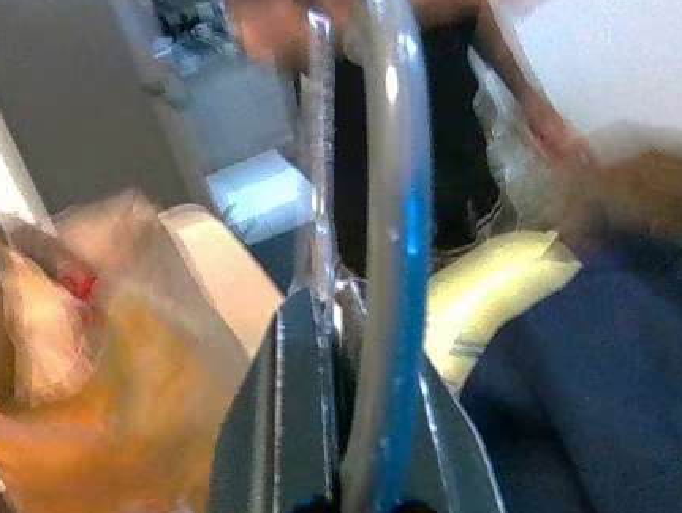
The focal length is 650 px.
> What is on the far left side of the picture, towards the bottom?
A clear plastic bag with orange contents
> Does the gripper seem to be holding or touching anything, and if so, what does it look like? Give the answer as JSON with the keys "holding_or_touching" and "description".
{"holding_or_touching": "unsure", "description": "a shiny, clear and blue curved tube-like thing runs up in front of the gripper, but it is unclear whether it is held"}
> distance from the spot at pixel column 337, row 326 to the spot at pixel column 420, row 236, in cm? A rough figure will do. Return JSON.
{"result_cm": 3}
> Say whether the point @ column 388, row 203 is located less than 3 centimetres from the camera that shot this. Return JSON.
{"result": false}
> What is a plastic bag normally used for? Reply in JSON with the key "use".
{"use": "holding and carrying items"}
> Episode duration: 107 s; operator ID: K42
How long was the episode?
107 s
